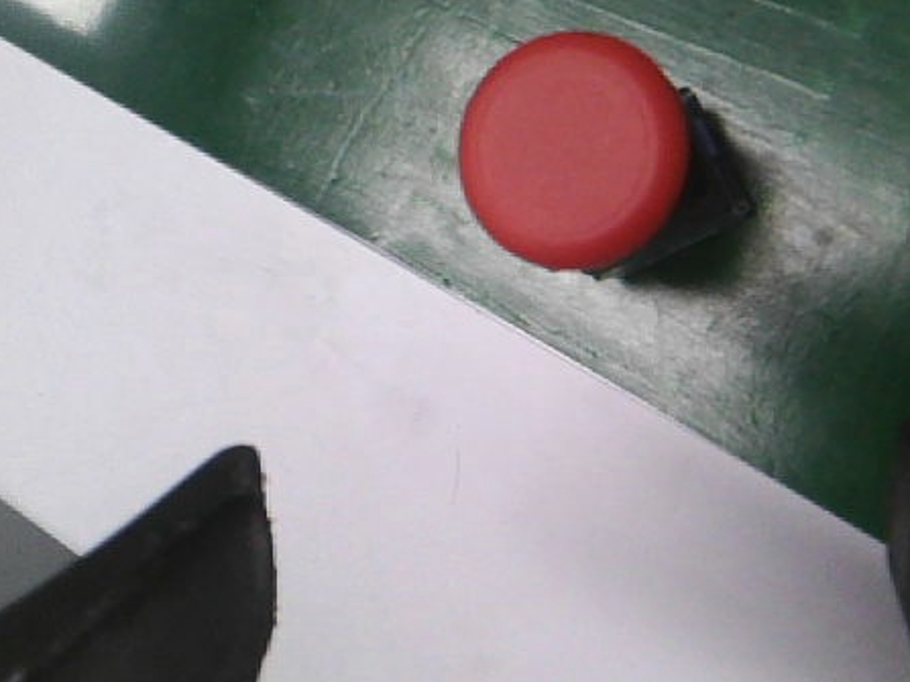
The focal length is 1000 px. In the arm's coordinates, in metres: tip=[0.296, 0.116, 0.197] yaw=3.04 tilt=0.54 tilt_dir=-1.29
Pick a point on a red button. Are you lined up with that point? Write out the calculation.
Red button: pixel (573, 143)
Going straight down, the gripper lands at: (700, 445)
Error right in the picture ≈ -0.008 m
Error up in the picture ≈ 0.051 m
Picture right, in the arm's axes = (cos(yaw), sin(yaw)) = (cos(3.04), sin(3.04)) = (-0.995, 0.101)
Picture up, in the arm's axes = (-sin(yaw), cos(yaw)) = (-0.101, -0.995)
Move = error right × picture right + error up × picture up = -0.008 × (-0.995, 0.101) + 0.051 × (-0.101, -0.995) = (0.003, -0.052) m
Goal = tip + move = (0.296, 0.116) + (0.003, -0.052) = (0.299, 0.064) m
Length of the move = √(0.003² + (-0.052)²) = 0.052 m
Lined up (within 0.02 m)? 0.052 ≥ 0.02, so no
